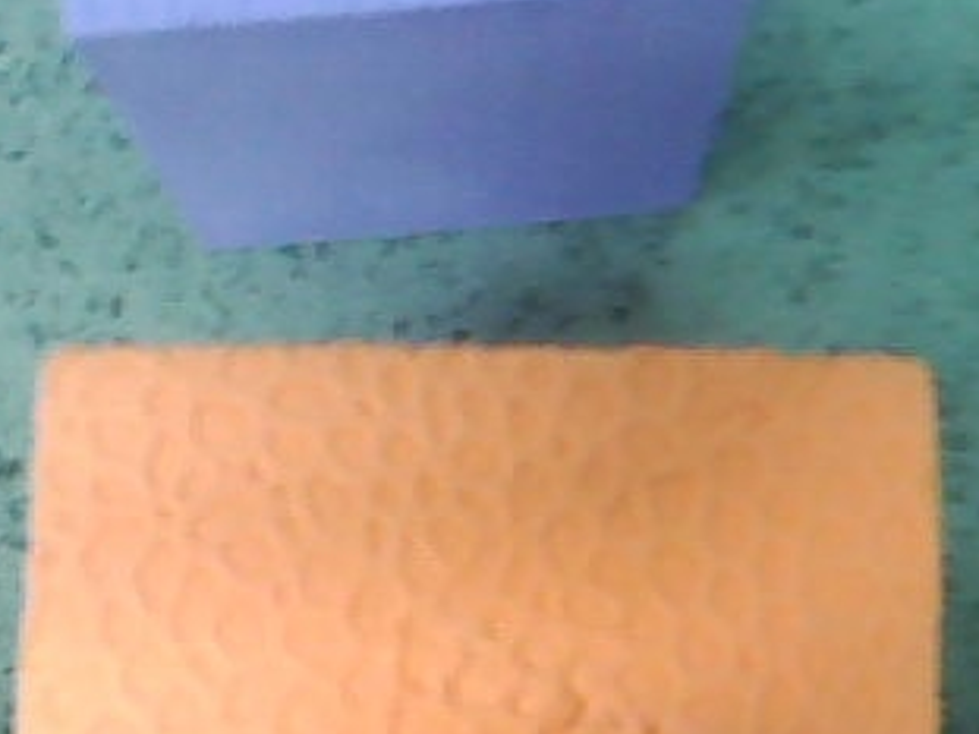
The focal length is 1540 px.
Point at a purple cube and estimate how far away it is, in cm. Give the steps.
Position in the image: (332, 61)
Endpoints: (89, 66), (731, 66)
Size in the image = 731 - 89 = 642 px
Real size ~ 6.0 cm
Distance = focal length * real size / size in the image = 1540 * 6.0 / 642 = 14.4 cm
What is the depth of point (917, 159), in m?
0.191
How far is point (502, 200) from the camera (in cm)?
18.0
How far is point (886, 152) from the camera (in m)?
0.191
